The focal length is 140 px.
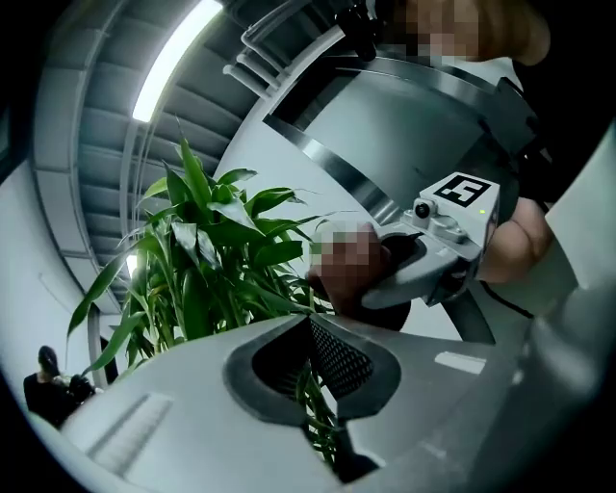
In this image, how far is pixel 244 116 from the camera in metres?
1.315

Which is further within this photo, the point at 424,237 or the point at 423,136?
the point at 423,136

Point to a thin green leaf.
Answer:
(315, 391)

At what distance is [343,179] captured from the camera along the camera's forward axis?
0.500 m

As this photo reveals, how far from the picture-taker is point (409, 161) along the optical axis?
0.448 m

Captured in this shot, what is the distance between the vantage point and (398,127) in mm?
470

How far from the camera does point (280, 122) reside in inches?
30.35

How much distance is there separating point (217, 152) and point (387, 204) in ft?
6.664

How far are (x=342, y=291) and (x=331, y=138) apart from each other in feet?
2.724

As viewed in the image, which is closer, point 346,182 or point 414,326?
point 414,326

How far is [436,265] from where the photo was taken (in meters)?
0.100

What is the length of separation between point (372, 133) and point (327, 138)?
243mm

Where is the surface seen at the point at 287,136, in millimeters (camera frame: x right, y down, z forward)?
(-118, -617, 715)

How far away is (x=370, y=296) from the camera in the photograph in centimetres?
10.2

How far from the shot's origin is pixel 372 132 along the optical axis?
0.541 meters

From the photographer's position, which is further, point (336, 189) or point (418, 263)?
point (336, 189)

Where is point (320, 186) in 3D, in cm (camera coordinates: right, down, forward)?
(5.7, -24.9, 60.0)

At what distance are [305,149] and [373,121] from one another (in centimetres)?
36.3
